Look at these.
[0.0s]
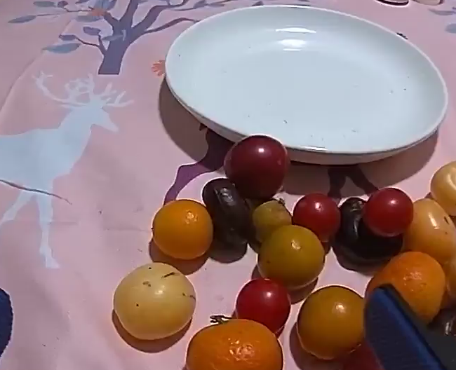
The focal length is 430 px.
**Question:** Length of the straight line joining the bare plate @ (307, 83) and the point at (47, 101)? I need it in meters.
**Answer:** 0.245 meters

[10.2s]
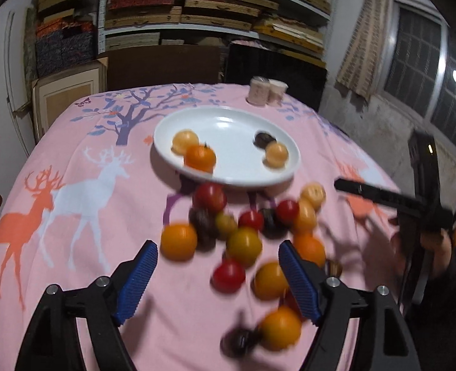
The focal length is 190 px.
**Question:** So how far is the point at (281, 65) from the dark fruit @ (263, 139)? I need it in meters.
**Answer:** 1.362 meters

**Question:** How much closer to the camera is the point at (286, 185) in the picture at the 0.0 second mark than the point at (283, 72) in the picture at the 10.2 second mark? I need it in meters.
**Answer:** 1.041 meters

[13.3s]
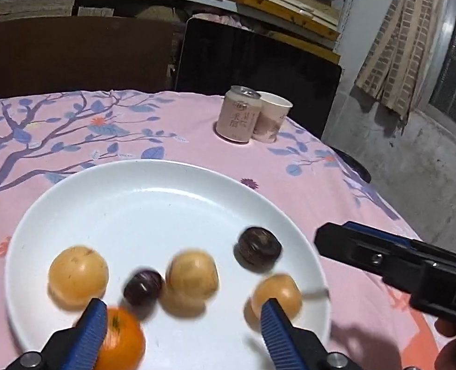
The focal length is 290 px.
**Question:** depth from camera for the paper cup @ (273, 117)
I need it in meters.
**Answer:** 0.515 meters

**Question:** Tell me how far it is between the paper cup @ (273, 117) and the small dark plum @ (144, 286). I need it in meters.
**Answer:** 0.421 meters

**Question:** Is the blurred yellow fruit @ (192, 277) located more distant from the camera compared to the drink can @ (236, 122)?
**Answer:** Nope

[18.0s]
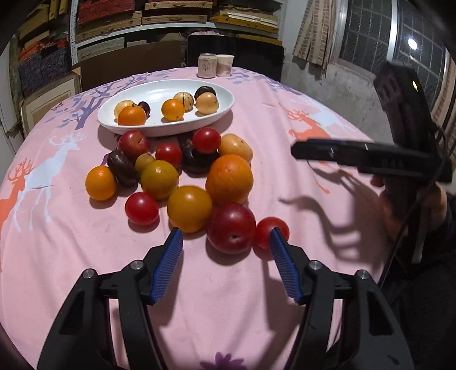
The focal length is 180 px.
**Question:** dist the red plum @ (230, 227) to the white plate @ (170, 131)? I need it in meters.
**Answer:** 0.161 meters

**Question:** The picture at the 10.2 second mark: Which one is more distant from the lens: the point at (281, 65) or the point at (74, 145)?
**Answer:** The point at (281, 65)

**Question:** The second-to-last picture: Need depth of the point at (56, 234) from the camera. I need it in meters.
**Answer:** 0.201 meters

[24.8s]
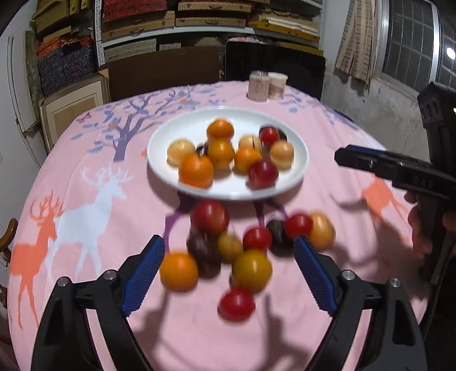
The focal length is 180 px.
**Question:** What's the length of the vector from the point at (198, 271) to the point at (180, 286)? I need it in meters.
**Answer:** 0.030 meters

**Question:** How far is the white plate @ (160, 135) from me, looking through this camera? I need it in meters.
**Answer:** 0.295 meters

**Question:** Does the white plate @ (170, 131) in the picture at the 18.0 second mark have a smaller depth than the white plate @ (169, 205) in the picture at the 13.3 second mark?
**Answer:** Yep

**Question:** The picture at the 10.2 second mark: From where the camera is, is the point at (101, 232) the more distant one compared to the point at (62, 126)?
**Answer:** Nope

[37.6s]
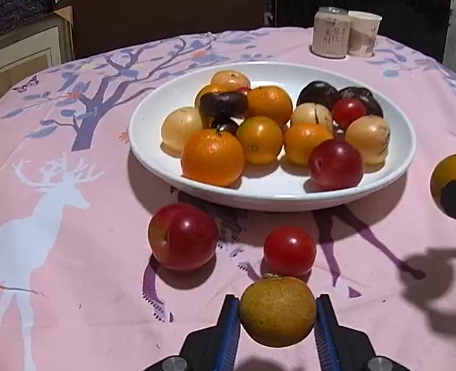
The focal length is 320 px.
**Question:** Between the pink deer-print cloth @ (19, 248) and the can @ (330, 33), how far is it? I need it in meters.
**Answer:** 0.544 meters

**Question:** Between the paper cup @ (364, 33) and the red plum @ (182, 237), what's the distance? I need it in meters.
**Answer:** 0.538 meters

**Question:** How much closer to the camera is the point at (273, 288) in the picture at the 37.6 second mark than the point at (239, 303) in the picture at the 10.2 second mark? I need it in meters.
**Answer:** 0.053 meters

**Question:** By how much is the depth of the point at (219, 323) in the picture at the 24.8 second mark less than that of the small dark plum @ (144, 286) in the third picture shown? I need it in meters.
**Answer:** 0.032 meters

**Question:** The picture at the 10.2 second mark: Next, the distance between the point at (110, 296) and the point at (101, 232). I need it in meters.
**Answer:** 0.154 meters

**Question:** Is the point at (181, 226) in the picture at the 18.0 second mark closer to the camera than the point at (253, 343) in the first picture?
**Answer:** Yep

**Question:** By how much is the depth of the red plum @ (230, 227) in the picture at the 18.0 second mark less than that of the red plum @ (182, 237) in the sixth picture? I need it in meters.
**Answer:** 0.056 meters

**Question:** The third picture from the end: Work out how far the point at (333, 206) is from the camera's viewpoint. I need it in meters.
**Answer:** 0.178 meters

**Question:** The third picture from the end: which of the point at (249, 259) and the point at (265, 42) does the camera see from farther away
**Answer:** The point at (265, 42)

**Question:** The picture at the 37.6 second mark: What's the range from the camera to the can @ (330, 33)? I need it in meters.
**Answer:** 0.503 meters

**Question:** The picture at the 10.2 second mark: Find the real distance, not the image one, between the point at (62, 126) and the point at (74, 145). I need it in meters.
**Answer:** 0.146 meters

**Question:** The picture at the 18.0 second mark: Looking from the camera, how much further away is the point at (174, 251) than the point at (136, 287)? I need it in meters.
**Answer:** 0.041 meters

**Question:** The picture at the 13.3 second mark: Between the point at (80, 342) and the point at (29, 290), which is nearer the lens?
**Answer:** The point at (80, 342)

